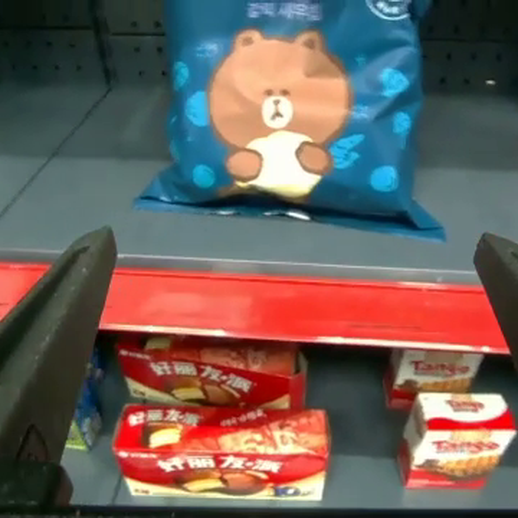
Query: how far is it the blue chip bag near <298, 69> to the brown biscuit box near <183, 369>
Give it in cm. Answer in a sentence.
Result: The brown biscuit box near <183, 369> lies at a distance from the blue chip bag near <298, 69> of about 45.0 centimetres.
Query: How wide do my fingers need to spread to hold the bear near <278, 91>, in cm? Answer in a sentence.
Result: The physical width of the bear near <278, 91> comes out to 8.5 centimetres.
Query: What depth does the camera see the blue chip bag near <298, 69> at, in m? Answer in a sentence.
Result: The estimated depth of the blue chip bag near <298, 69> from the camera is 0.281 metres.
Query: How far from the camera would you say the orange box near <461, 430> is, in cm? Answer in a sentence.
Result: The camera sees the orange box near <461, 430> at a depth of 51.7 centimetres.
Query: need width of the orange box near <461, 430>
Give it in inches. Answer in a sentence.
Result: The orange box near <461, 430> measures 4.6 inches across.
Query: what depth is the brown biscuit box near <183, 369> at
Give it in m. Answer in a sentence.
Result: The estimated depth of the brown biscuit box near <183, 369> from the camera is 0.625 metres.
